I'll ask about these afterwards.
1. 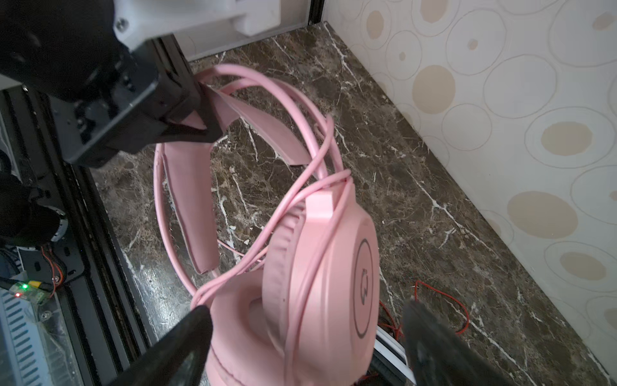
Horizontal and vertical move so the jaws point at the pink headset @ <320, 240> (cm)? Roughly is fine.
right 1 and up 2

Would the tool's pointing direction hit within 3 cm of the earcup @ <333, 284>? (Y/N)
Y.

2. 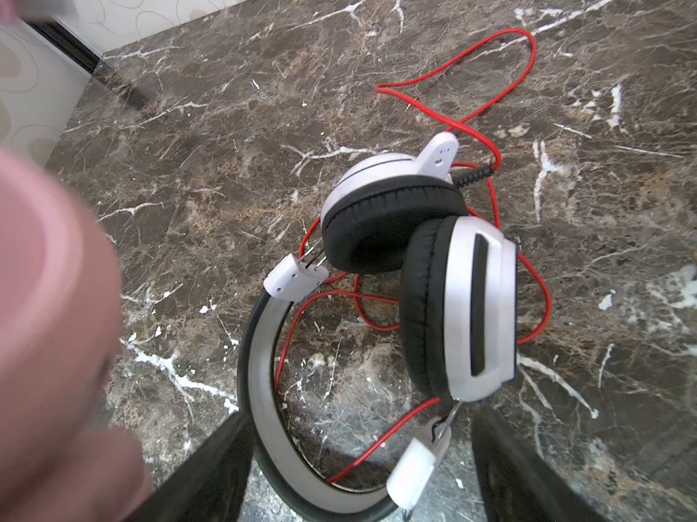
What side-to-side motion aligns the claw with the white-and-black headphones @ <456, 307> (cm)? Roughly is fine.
right 4

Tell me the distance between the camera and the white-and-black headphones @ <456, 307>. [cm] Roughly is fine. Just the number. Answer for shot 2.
13

